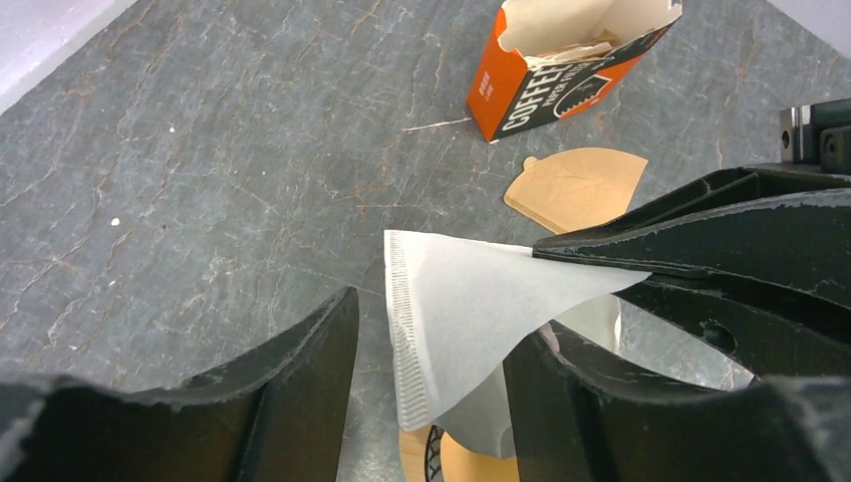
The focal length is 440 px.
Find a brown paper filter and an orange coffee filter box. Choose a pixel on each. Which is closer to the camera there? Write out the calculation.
Brown paper filter: at (571, 190), depth ≈ 42.8 cm
Orange coffee filter box: at (557, 72), depth ≈ 32.5 cm
Compare the depths: 32.5 < 42.8
Answer: orange coffee filter box
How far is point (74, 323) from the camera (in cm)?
36.8
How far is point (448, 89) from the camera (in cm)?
43.8
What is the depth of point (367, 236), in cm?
40.3
